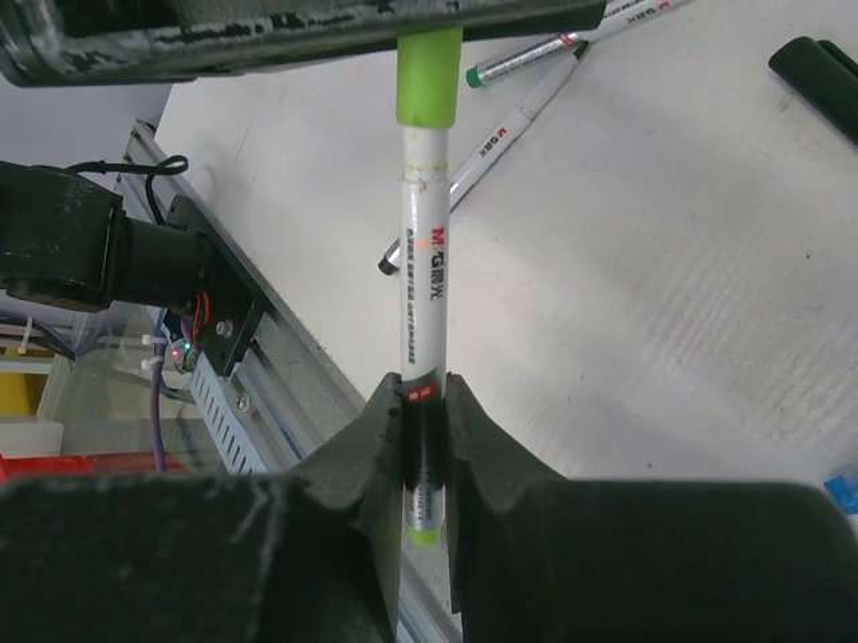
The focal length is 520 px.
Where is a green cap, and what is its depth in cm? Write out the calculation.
Location: (429, 81)
Edges: (397, 79), (457, 79)
Size in the image = 457 - 397 = 60 px
Actual size ≈ 1.1 cm
Distance = focal length × actual size / size in the image = 520 × 1.1 / 60 = 9.5 cm
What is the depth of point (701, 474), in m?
0.162
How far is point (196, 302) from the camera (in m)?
0.396
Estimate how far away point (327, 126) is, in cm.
33.1
